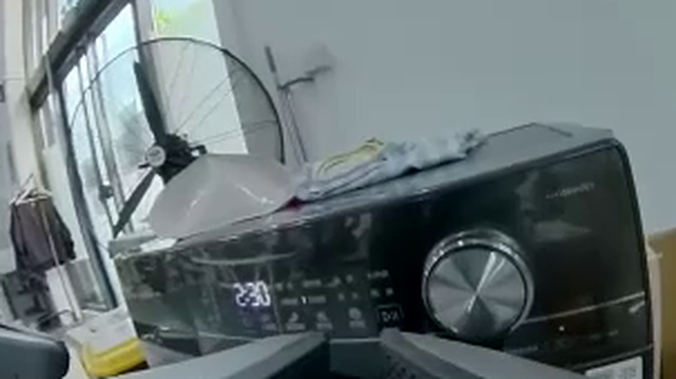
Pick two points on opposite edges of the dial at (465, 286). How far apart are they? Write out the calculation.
True span ≈ 6.5 cm
Endpoints: (422, 286), (532, 286)
Apparent span = 532 - 422 = 110 px
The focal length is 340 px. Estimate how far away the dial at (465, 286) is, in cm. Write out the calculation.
Depth = focal length * true span / apparent span = 340 * 6.5 / 110 = 20.1 cm
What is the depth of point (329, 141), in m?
1.084
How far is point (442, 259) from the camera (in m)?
0.201
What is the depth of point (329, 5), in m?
1.012
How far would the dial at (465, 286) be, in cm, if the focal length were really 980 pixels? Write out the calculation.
Depth = focal length * true span / apparent span = 980 * 6.5 / 110 = 57.9 cm
